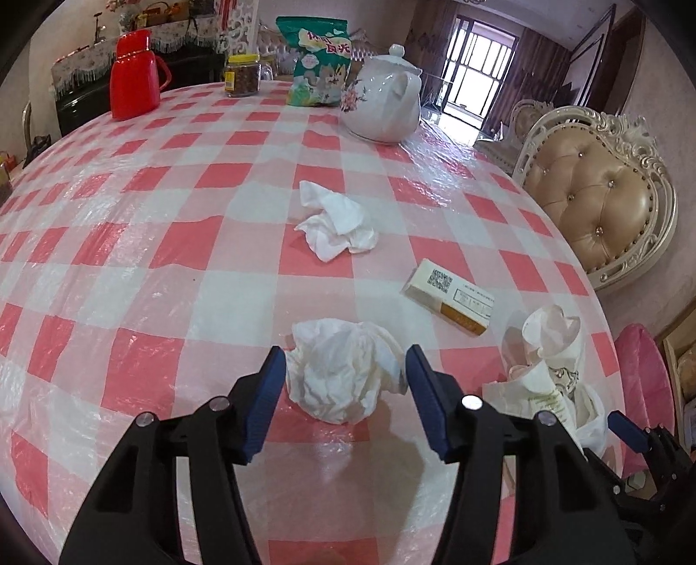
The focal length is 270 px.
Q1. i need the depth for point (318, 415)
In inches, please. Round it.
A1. 5 in

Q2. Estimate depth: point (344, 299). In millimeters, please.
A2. 185 mm

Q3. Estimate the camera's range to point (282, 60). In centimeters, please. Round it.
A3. 200 cm

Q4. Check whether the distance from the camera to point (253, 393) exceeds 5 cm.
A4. yes

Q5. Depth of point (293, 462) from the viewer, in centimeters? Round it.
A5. 11 cm

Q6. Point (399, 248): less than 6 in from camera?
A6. no

